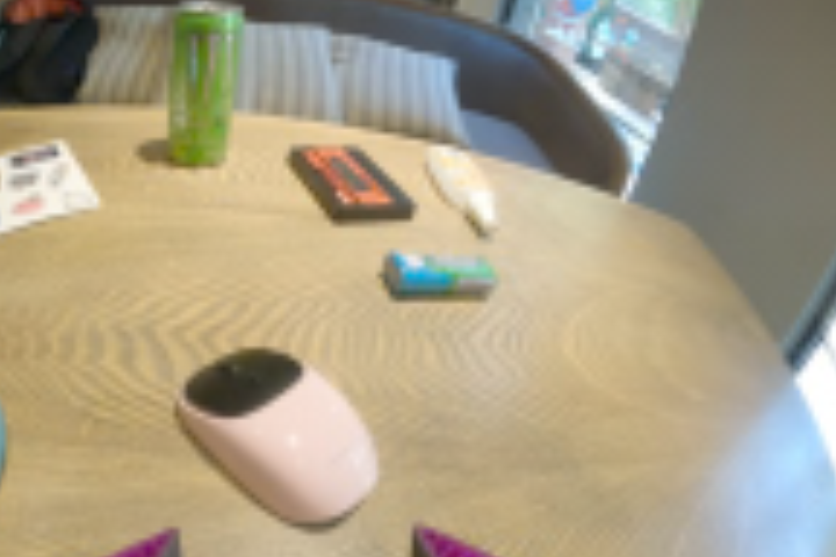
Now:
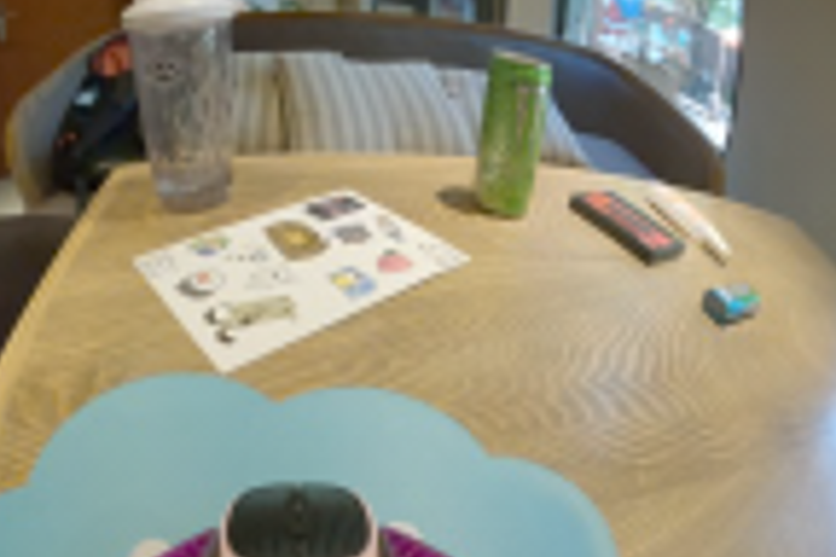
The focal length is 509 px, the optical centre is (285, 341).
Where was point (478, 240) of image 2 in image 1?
[132, 187]
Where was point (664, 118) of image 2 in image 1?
[577, 109]
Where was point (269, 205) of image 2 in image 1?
out of view
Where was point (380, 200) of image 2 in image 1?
[77, 150]
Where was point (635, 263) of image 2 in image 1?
[322, 221]
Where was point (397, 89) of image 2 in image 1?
[275, 50]
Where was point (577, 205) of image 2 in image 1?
[294, 159]
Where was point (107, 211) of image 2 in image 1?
out of view
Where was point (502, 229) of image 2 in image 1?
[173, 177]
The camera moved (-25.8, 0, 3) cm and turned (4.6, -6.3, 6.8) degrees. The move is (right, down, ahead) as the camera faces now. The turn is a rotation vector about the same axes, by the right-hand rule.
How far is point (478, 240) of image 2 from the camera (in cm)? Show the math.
Same point in image 1: (132, 187)
Lens distortion: too large to triangulate
Estimated depth ≈ 39.6 cm
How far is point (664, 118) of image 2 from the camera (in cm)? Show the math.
Same point in image 1: (577, 109)
Lens distortion: too large to triangulate
Estimated depth ≈ 102.9 cm
